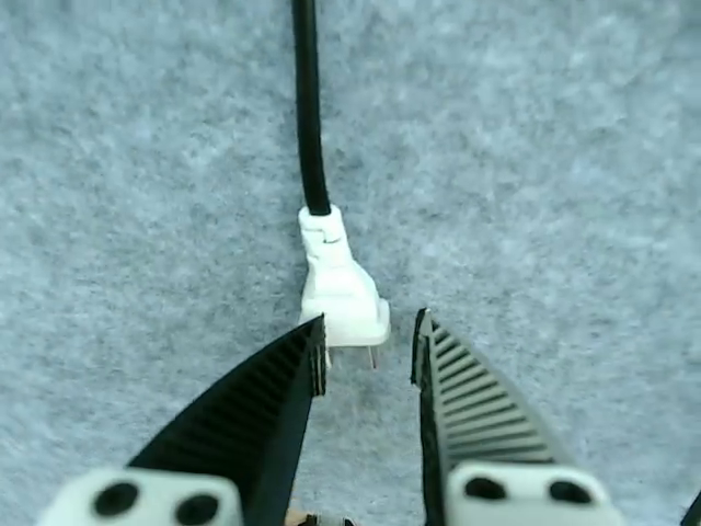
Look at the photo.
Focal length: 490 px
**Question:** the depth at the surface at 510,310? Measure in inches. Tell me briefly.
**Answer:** Roughly 5.2 inches from the viewpoint.

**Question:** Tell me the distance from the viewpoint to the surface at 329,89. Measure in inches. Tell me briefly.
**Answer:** It's about 3.9 inches away.

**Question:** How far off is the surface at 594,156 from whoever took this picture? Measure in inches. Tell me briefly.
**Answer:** Maybe 4.1 inches.

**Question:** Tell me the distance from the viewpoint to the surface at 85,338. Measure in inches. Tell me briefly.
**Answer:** 6.0 inches, roughly.

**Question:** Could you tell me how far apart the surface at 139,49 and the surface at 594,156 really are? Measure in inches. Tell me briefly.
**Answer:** Close to 3.7 inches.

